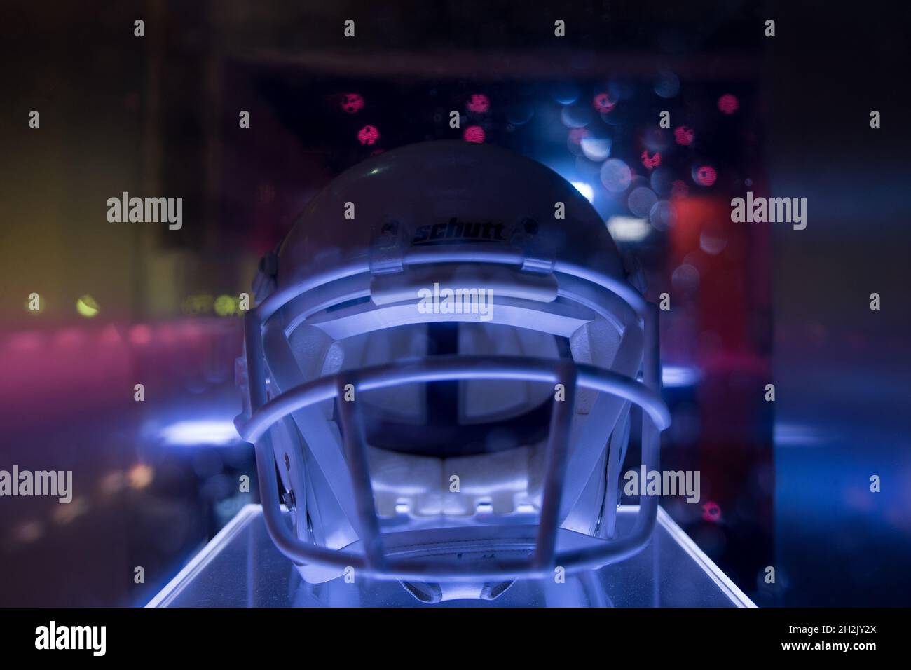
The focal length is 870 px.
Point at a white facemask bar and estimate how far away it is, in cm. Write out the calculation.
Location: (455, 372)
Endpoints: (240, 430), (670, 419)
Size in the image = √((670 - 240)² + (430 - 419)²) = 430 px
Physical size ≈ 22.7 cm
Depth = focal length · physical size / size in the image = 870 · 22.7 / 430 = 45.9 cm
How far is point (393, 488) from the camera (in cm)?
61.9
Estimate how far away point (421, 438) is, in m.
0.661
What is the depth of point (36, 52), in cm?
66.0
